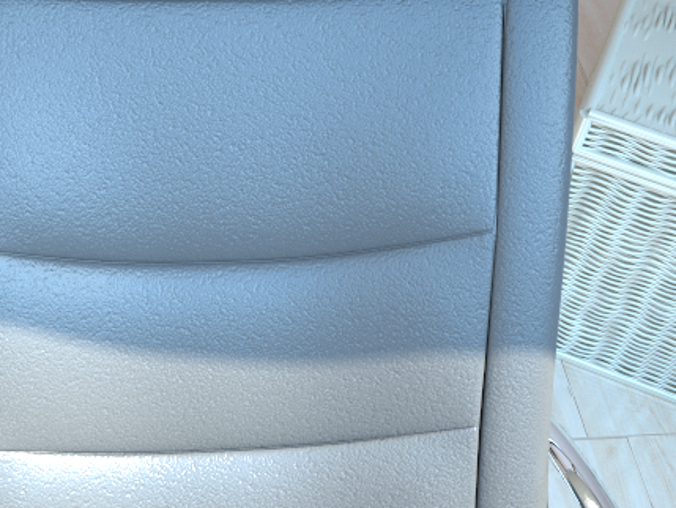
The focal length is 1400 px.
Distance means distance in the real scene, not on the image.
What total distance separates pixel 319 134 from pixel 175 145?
0.14 meters

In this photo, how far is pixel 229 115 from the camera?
1.35m

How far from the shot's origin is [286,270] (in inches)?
55.0

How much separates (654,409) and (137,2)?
51.7 inches

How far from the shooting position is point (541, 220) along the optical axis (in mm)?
1398

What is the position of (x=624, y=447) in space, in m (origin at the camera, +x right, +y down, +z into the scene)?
(0.44, 0.30, 2.27)

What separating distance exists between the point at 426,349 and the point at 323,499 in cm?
19

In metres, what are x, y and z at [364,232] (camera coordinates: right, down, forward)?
(0.03, -0.02, 1.40)

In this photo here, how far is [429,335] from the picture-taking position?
1406 millimetres

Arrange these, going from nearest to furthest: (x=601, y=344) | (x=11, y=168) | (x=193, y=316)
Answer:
(x=11, y=168) → (x=193, y=316) → (x=601, y=344)

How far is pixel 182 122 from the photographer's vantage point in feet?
4.40

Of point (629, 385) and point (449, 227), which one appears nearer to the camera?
point (449, 227)

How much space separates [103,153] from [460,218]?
355mm

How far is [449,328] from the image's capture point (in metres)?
1.41

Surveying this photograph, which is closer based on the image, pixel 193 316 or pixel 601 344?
pixel 193 316

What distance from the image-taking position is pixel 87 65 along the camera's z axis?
1.31 m

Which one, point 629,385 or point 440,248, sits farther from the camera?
point 629,385

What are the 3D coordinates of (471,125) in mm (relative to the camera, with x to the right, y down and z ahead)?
(129, -125, 1384)

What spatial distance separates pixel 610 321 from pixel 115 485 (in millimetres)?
1094

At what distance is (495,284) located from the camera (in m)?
1.40

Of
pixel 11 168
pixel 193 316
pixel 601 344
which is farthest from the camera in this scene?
pixel 601 344

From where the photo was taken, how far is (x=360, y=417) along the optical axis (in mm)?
1432

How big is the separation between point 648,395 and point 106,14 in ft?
4.38
